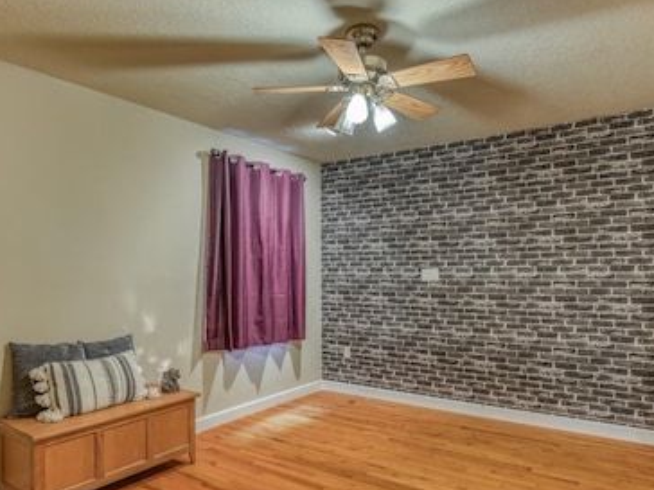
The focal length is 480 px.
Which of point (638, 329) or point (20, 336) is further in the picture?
point (638, 329)

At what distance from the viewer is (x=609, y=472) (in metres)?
3.00

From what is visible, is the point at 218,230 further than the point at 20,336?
Yes

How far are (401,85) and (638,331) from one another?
2740mm

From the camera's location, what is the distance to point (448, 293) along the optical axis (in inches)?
180

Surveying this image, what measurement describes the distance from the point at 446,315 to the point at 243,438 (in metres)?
2.17

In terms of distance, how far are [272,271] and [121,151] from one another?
172cm

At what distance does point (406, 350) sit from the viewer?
479 centimetres

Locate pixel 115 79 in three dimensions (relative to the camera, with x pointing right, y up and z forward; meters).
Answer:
(-1.35, 1.05, 3.19)

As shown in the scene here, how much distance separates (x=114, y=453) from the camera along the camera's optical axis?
9.15 feet

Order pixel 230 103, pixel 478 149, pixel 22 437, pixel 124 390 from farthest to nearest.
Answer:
pixel 478 149 → pixel 230 103 → pixel 124 390 → pixel 22 437

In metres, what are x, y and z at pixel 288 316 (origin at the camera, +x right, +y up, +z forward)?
(-0.38, -0.73, 4.78)

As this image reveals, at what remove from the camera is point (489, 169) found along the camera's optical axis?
14.4 feet

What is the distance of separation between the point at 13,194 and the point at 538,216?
12.7ft

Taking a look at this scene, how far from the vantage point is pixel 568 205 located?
3.98 m

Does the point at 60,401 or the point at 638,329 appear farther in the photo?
the point at 638,329

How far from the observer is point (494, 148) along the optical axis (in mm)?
4356

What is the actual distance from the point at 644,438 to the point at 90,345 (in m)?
4.07

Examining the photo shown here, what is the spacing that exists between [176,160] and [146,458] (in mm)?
2222

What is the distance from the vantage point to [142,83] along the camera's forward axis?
3.25m

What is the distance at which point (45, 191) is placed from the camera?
309 cm

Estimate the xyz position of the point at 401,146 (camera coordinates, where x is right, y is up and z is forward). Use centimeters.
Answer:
(74, 95, 475)

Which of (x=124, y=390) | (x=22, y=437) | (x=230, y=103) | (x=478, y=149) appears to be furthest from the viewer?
(x=478, y=149)
